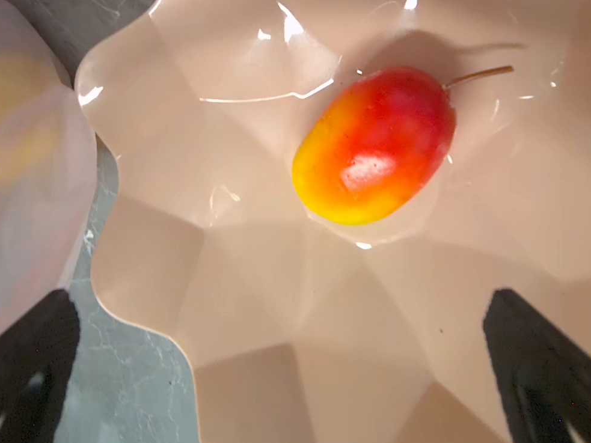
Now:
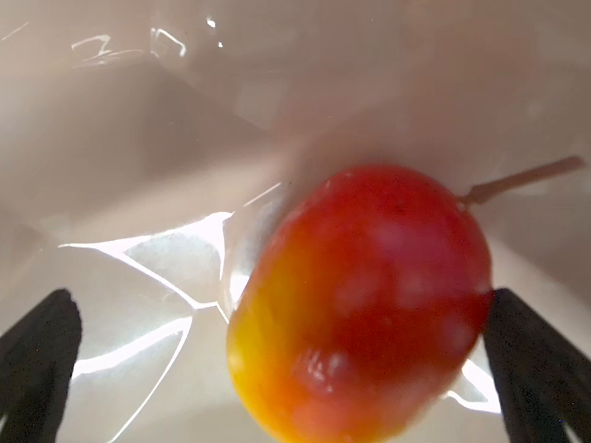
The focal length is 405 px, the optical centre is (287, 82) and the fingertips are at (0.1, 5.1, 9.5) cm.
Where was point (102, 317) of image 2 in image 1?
[217, 147]
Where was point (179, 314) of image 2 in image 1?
[261, 158]
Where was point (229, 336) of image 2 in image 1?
[298, 152]
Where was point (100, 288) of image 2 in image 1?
[218, 130]
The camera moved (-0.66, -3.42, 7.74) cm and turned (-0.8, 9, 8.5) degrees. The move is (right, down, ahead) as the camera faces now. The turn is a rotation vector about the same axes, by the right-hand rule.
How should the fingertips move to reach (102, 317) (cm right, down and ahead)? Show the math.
In image 1: (217, 147)
Lens distortion: small
Corrected for the turn = (217, 147) rotated by (0.8, -9, -8.5) degrees = (160, 158)
Disparity in y = 158 - 317 = -159 px
Pixels from centre = 158 - 82 = 76 px
Depth = (focal length × move down - pixels from centre × move ahead) / disparity = (405 × (-3.42) - 76 × 7.74) / (-159) = (-1385.1 - 588.24) / (-159) = -1973.34 / (-159) = 12.4 cm
Right of the camera ≈ -5.7 cm
Down from the camera ≈ 6.7 cm
Offset = (right, down, depth) - fingertips = (-5.7, 6.7, 12.4) - (0.1, 5.1, 9.5) = (-5.8, 1.6, 2.9) cm
Is that point where the fingertips would close? no
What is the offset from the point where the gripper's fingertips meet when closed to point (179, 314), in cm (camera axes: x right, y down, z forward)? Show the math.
In image 1: (261, 158)
Lens distortion: small
Corrected for the turn = (261, 158) rotated by (0.8, -9, -8.5) degrees = (208, 161)
Disparity in y = 161 - 314 = -153 px
Pixels from centre = 161 - 82 = 79 px
Depth = (focal length × move down - pixels from centre × move ahead) / disparity = (405 × (-3.42) - 79 × 7.74) / (-153) = (-1385.1 - 611.46) / (-153) = -1996.56 / (-153) = 13.0 cm
Right of the camera ≈ -3.5 cm
Down from the camera ≈ 6.9 cm
Offset = (right, down, depth) - fingertips = (-3.5, 6.9, 13.0) - (0.1, 5.1, 9.5) = (-3.6, 1.8, 3.5) cm
Is that point where the fingertips would close? no
